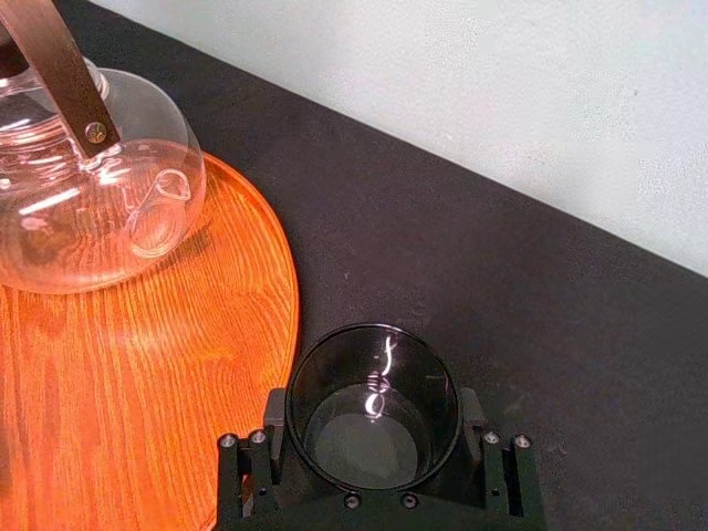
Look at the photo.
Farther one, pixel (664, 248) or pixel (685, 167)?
pixel (664, 248)
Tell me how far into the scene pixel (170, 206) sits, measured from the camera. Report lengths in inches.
about 8.2 inches
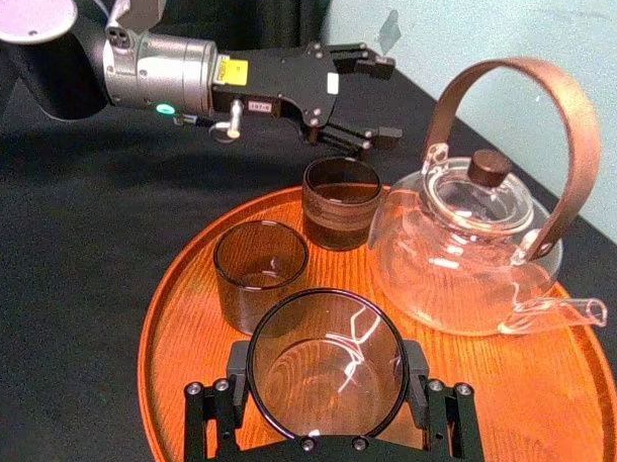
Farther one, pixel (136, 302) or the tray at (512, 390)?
pixel (136, 302)
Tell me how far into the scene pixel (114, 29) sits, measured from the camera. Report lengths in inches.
about 10.7 inches
